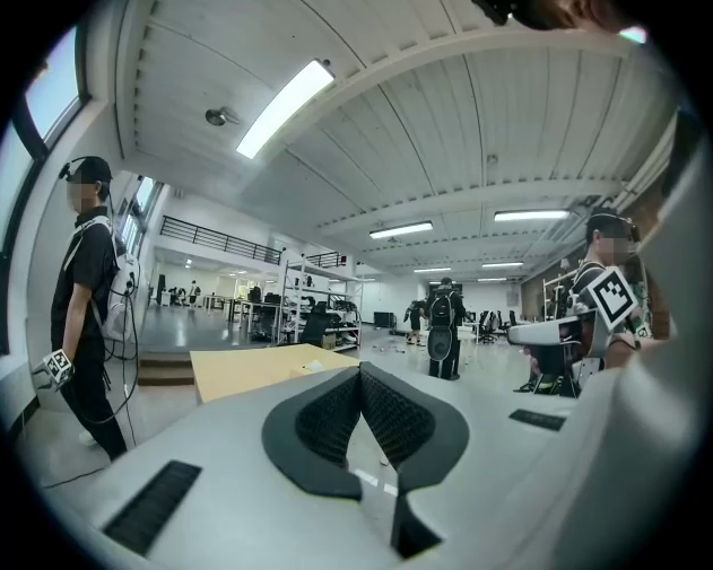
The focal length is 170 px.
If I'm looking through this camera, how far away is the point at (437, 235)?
Roughly 3.65 meters.

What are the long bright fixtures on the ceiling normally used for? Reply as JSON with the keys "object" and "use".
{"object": "ceiling light", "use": "lighting up a room"}

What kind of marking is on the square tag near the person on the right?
It has a black and white blocky pattern, like a printed fiducial marker.

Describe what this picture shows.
A wide fisheye view from a gripper with dark jaws shows a large, bright indoor workspace with a light wooden-coloured table, shelves, and several people in dark clothes, some wearing gear on their backs.

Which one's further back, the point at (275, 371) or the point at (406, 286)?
The point at (406, 286).

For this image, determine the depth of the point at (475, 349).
Roughly 4.49 meters.

